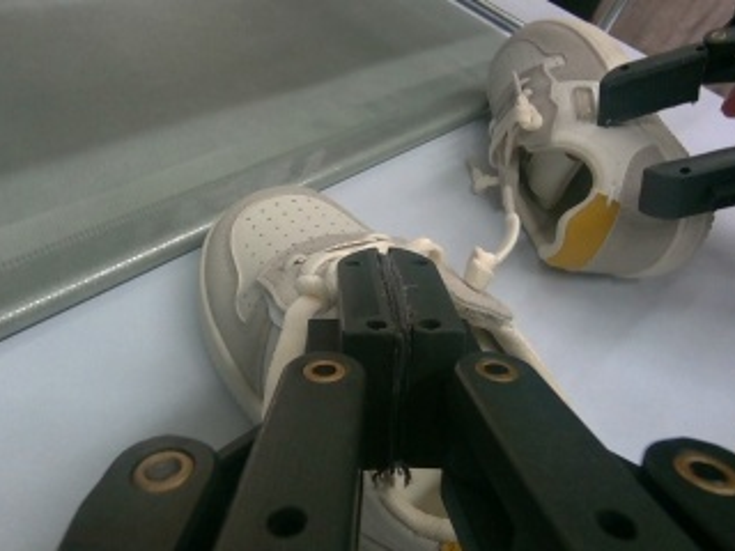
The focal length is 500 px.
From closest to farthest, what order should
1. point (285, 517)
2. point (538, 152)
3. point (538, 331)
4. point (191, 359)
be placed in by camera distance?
1. point (285, 517)
2. point (191, 359)
3. point (538, 331)
4. point (538, 152)

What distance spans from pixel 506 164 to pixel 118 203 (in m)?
0.19

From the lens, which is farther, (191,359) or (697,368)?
(697,368)

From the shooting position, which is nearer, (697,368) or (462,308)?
(462,308)

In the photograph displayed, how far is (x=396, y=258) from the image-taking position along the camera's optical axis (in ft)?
0.35

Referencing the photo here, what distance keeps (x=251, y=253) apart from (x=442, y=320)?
10.0cm

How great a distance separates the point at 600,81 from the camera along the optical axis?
22.8cm

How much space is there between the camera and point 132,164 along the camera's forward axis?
0.22 metres

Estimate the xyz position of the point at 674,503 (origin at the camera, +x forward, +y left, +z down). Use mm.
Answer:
(55, -32, 24)

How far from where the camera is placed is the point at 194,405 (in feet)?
0.54

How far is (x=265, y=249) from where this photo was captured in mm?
168

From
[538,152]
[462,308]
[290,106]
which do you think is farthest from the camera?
[290,106]

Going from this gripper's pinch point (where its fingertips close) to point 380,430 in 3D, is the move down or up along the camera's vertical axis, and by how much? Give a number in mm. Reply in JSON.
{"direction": "down", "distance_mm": 18}

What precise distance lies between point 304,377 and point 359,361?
0.01m

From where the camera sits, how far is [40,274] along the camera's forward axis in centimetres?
17.7

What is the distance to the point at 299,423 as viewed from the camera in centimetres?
6.1

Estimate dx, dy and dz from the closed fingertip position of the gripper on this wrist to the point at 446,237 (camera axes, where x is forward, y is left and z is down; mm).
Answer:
(135, -36, -26)

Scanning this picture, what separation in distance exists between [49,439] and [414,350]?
13.1 cm

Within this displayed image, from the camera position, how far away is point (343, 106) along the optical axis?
11.69 inches

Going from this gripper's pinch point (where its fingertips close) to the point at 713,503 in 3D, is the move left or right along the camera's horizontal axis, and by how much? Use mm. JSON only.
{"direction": "right", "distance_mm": 33}

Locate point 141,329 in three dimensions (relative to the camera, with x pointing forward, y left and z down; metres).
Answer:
(0.178, 0.083, 0.020)

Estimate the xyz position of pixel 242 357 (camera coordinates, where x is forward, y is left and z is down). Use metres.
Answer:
(0.155, 0.040, 0.026)

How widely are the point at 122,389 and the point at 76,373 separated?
17mm

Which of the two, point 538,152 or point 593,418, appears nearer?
point 593,418

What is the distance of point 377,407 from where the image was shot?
8.1 centimetres

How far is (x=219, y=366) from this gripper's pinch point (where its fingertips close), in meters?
0.08

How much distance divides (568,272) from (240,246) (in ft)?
0.55
